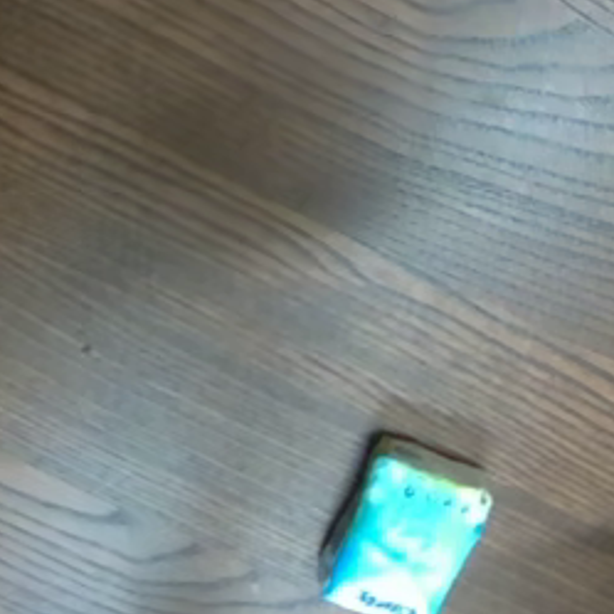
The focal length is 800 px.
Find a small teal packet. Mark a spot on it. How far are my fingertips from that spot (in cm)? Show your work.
Where the fingertips would meet: at (313, 527), depth ≈ 9.5 cm
Small teal packet: at (408, 533), depth ≈ 33.8 cm
Ahead = object depth − fingertip depth = 33.8 − 9.5 = 24.3 cm
Right of the fingertips ≈ 3.7 cm
Down from the fingertips ≈ 8.9 cm
Distance = √(ahead² + right² + down²) = √(24.3² + 3.7² + 8.9²) = 26.1 cm
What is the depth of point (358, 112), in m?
0.327
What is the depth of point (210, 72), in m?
0.324
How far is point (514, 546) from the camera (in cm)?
37.1
